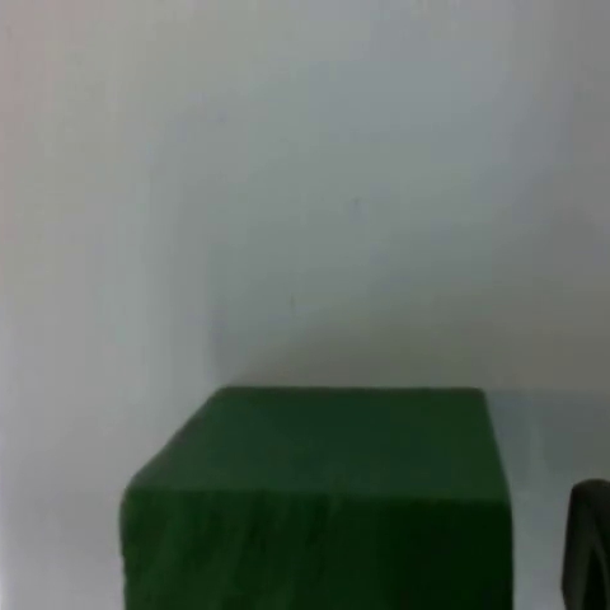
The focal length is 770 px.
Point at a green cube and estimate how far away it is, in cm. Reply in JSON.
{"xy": [318, 502], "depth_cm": 9.4}
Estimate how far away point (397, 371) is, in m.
0.142
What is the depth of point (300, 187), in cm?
13.9
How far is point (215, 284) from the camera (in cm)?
14.4
